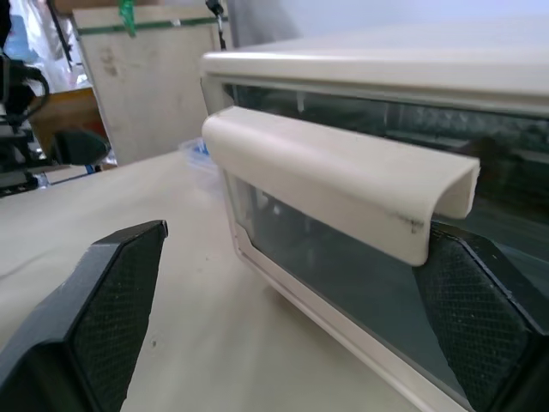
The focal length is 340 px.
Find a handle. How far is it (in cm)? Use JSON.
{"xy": [334, 177], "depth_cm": 10.1}
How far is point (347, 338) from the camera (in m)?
0.200
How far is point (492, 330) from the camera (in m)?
0.063
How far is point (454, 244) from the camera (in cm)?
7.6
